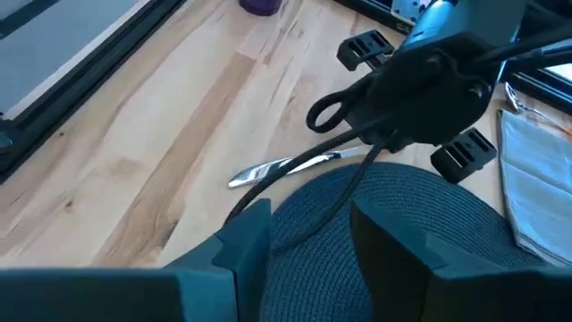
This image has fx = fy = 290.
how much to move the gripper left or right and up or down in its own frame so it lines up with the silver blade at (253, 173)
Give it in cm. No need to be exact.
It's 5 cm left and 5 cm down.
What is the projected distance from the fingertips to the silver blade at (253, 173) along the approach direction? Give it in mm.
Still 174 mm.
